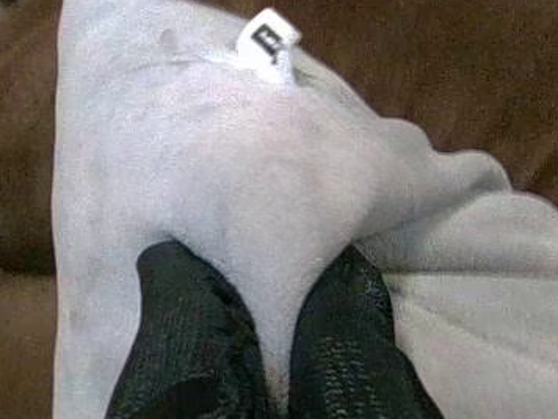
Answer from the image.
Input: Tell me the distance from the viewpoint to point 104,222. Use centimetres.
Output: 10.9
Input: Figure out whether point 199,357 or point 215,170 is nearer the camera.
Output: point 199,357
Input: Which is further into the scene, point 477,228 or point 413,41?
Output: point 413,41
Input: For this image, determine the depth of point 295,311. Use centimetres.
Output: 7.1
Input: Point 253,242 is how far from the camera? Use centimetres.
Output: 7.6
